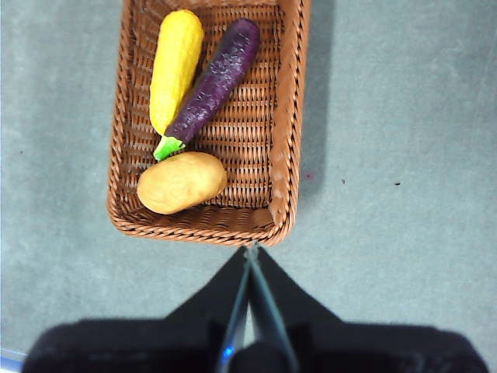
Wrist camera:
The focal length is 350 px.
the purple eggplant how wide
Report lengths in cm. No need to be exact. 3
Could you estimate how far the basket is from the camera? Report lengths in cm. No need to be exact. 38
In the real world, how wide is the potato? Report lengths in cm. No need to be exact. 5
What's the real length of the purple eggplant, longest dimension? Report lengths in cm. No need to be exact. 15
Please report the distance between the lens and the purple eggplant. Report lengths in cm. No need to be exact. 35
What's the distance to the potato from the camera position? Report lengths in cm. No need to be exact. 33
